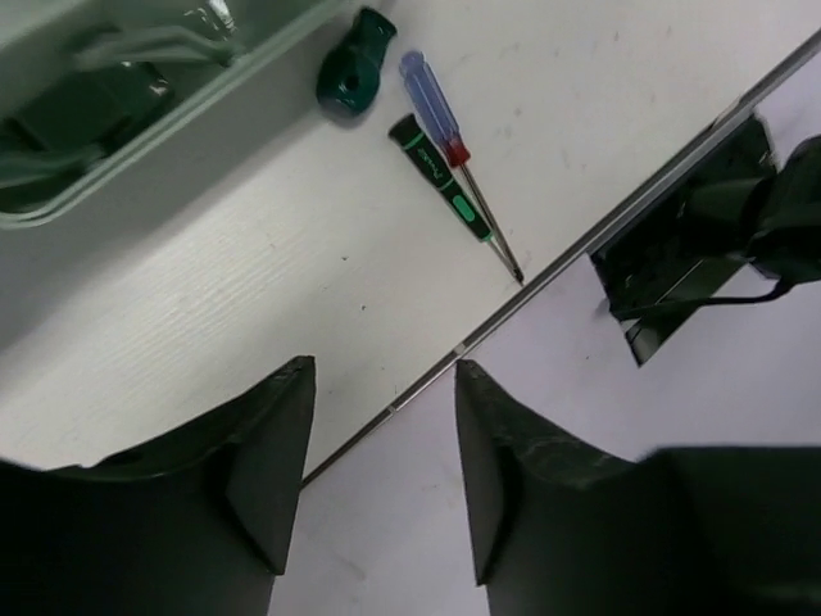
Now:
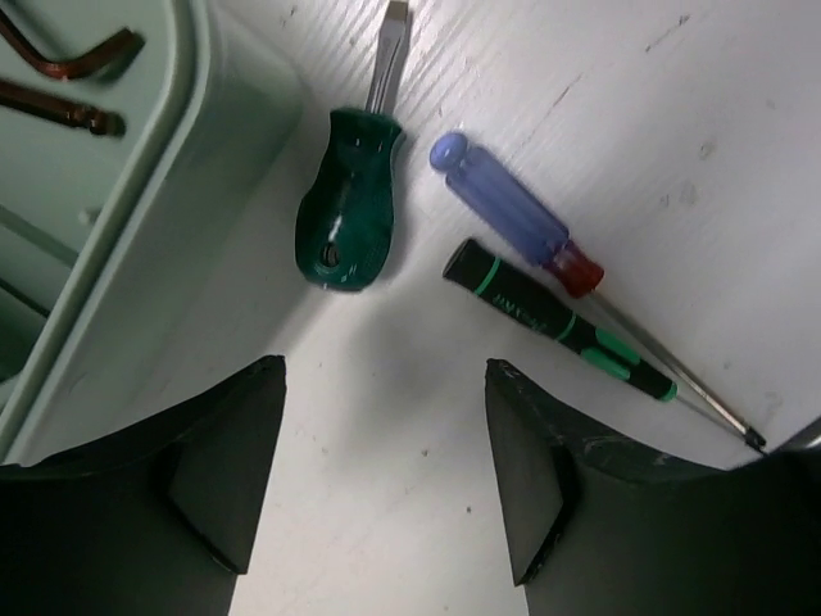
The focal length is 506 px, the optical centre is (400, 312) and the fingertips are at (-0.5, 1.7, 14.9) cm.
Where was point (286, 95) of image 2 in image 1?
out of view
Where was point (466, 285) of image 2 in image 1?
[400, 141]
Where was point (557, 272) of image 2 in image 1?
[449, 148]
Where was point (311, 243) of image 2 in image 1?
[342, 71]
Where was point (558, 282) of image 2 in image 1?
[448, 155]
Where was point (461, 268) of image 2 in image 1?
[400, 130]
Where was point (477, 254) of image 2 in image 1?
[412, 124]
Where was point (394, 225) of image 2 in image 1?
[377, 88]
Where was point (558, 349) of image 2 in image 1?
[437, 200]
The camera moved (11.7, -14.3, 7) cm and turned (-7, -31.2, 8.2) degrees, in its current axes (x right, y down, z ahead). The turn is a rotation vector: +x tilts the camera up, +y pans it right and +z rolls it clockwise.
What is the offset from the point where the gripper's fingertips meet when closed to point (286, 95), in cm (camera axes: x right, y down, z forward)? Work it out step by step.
Same point in image 1: out of view, so can't triangulate
Depth by eye ~ 17.6 cm
Right of the camera = (x - centre x) * depth / focal length = (286 - 400) * 17.6 / 506 = -4.0 cm
Down from the camera = (y - centre y) * depth / focal length = (95 - 312) * 17.6 / 506 = -7.5 cm
From the fingertips = (right, down, depth) - fingertips = (-4.0, -7.5, 17.6) - (-0.5, 1.7, 14.9) = (-3.5, -9.2, 2.7) cm
Between the fingers? no
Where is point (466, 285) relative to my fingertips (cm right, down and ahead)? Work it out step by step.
Same point in image 1: (400, 141)
Lens distortion: small
With the camera's turn undone = (400, 141) rotated by (7, 31.2, -8.2) degrees = (677, 13)
Parallax in y = 13 - 285 = -272 px
Pixels from centre = 13 - 312 = -299 px
Depth = (focal length * move down - pixels from centre * move ahead) / parallax = (506 * (-14.3) - (-299) * 7) / (-272) = (-7235.8 - (-2093)) / (-272) = -5142.8 / (-272) = 18.9 cm
Right of the camera = (x - centre x) * depth / focal length = (466 - 400) * 18.9 / 506 = 2.5 cm
Down from the camera = (y - centre y) * depth / focal length = (285 - 312) * 18.9 / 506 = -1.0 cm
From the fingertips = (right, down, depth) - fingertips = (2.5, -1.0, 18.9) - (-0.5, 1.7, 14.9) = (3.0, -2.7, 4.0) cm
Between the fingers? no
